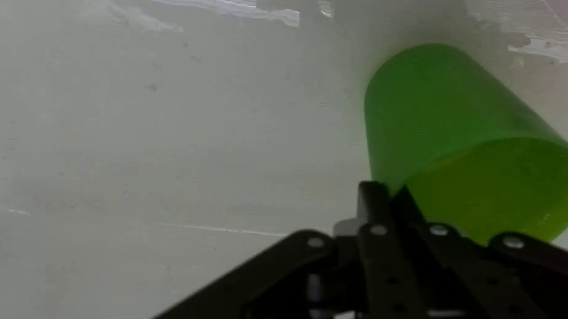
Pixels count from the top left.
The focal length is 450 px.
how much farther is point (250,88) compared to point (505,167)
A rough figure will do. 0.03 m
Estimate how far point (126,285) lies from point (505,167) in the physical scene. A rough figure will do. 0.22 m
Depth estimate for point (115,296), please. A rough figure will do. 0.27 m
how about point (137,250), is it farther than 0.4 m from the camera No
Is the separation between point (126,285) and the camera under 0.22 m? No
